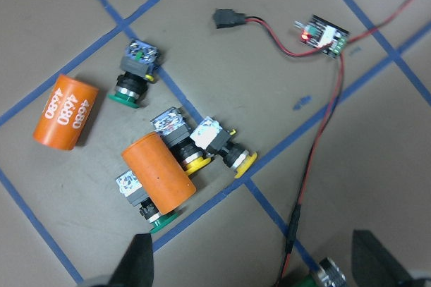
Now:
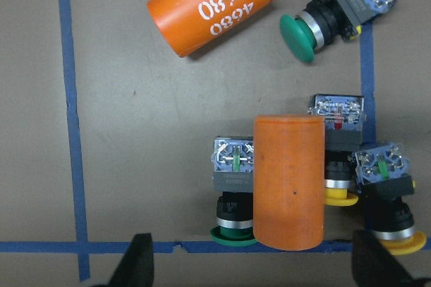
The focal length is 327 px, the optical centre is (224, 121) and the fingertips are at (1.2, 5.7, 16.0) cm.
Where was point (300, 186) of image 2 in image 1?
[159, 173]
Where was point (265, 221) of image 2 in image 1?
[157, 202]
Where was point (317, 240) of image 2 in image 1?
[188, 192]
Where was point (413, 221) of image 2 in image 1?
[242, 149]
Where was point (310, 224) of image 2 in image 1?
[177, 188]
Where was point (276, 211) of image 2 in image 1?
[157, 193]
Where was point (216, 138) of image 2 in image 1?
[116, 179]
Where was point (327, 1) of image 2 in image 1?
[125, 73]
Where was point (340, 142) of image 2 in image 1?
[178, 136]
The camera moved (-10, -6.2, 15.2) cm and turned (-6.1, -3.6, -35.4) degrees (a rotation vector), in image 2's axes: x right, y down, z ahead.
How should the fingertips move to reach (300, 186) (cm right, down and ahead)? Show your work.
Match in image 1: (159, 173)
Lens distortion: small
With the camera's turn undone = (159, 173) rotated by (6.1, 3.6, 35.4) degrees = (172, 99)
Parallax in x = 172 - 300 = -128 px
Pixels from centre = 172 - 224 = -52 px
Depth = (focal length × move right - pixels from centre × move ahead) / parallax = (327 × (-10) - (-52) × 15.2) / (-128) = (-3270 - (-790.4)) / (-128) = -2479.6 / (-128) = 19.4 cm
Right of the camera = (x - centre x) × depth / focal length = (300 - 224) × 19.4 / 327 = 4.5 cm
Down from the camera = (y - centre y) × depth / focal length = (186 - 121) × 19.4 / 327 = 3.9 cm
Offset = (right, down, depth) - fingertips = (4.5, 3.9, 19.4) - (1.2, 5.7, 16.0) = (3.3, -1.8, 3.4) cm
Would the fingertips close on that exact spot? no
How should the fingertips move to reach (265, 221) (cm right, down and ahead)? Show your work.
Match in image 1: (157, 202)
Lens distortion: small
With the camera's turn undone = (157, 202) rotated by (6.1, 3.6, 35.4) degrees = (154, 121)
Parallax in x = 154 - 265 = -111 px
Pixels from centre = 154 - 224 = -70 px
Depth = (focal length × move right - pixels from centre × move ahead) / parallax = (327 × (-10) - (-70) × 15.2) / (-111) = (-3270 - (-1064)) / (-111) = -2206 / (-111) = 19.9 cm
Right of the camera = (x - centre x) × depth / focal length = (265 - 224) × 19.9 / 327 = 2.5 cm
Down from the camera = (y - centre y) × depth / focal length = (221 - 121) × 19.9 / 327 = 6.1 cm
Offset = (right, down, depth) - fingertips = (2.5, 6.1, 19.9) - (1.2, 5.7, 16.0) = (1.3, 0.4, 3.9) cm
Would the fingertips close on that exact spot? no
